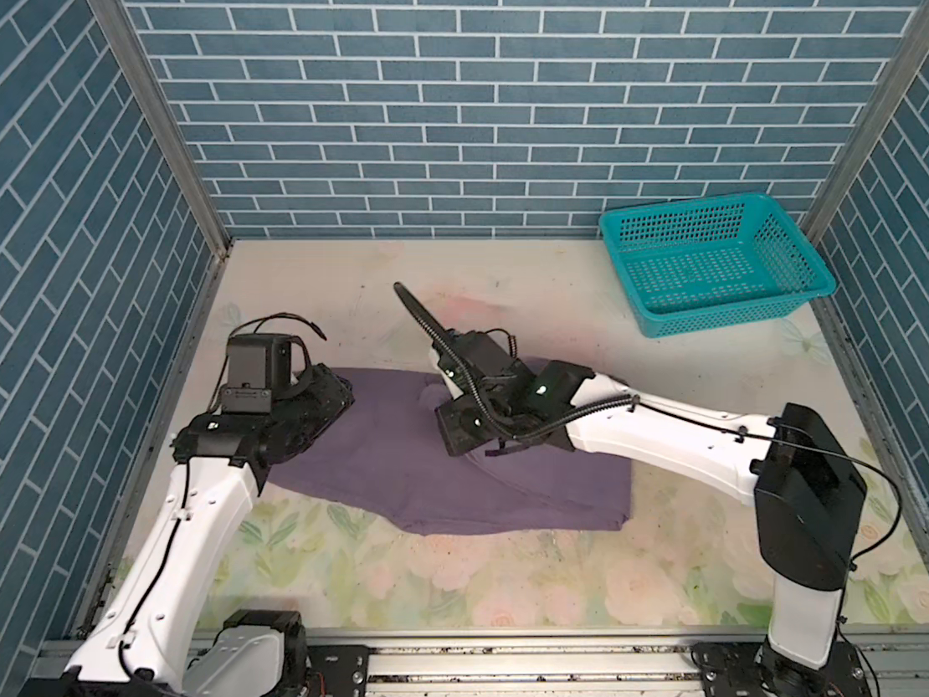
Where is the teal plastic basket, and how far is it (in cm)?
(690, 265), 119.9 cm
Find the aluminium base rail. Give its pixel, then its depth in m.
(919, 675), 0.770 m
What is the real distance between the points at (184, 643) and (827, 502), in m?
0.507
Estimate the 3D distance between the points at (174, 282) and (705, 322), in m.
0.941
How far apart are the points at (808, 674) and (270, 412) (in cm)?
61.9
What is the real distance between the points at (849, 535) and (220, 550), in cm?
51.0
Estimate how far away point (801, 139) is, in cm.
109.2
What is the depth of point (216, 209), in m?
1.208
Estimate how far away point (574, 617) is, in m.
0.806
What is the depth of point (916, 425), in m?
0.970
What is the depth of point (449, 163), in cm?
112.9
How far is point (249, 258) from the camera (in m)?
1.214
